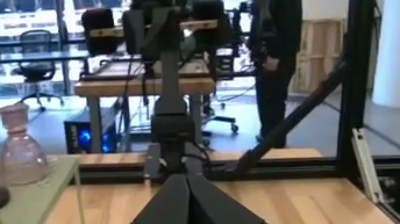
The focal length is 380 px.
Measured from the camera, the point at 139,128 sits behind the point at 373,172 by 249.9 cm.
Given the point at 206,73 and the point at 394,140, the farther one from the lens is the point at 394,140.
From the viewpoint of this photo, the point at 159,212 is 7.8 cm away.
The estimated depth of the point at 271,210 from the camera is 70.2 cm.
